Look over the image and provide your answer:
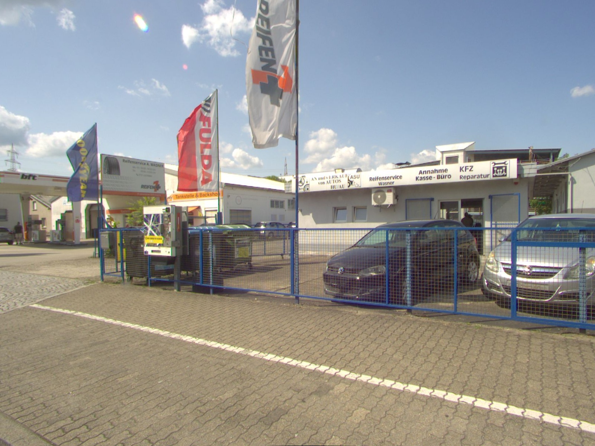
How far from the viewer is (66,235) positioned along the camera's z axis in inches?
1152

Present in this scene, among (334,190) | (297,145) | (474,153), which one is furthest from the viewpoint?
(474,153)

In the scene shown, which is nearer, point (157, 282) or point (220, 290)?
point (220, 290)

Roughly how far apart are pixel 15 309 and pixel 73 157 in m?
12.7

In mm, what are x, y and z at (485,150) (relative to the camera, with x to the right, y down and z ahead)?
(36258, -13531, 69567)

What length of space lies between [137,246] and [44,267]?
21.7ft

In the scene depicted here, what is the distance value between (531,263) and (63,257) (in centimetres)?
1902

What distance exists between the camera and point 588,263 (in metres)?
4.09

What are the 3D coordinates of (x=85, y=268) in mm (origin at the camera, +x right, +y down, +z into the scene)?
(-7334, 1511, 12905)

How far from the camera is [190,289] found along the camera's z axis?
8.55m

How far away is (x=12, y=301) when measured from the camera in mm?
7320

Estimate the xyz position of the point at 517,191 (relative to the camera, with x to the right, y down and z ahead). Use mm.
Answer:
(7644, -1045, 12445)

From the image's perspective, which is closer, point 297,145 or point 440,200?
point 297,145

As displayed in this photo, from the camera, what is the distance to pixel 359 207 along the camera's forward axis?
16005mm

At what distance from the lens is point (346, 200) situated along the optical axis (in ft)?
52.7

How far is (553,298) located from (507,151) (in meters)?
74.0

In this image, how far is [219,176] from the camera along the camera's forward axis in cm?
1333

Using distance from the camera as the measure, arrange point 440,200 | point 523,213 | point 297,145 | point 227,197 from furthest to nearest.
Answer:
1. point 227,197
2. point 440,200
3. point 523,213
4. point 297,145

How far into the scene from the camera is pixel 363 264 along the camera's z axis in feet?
18.7

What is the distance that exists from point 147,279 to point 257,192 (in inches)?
939

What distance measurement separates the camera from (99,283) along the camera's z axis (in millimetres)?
9087

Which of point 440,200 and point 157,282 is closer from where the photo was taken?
point 157,282

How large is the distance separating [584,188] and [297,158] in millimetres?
29598
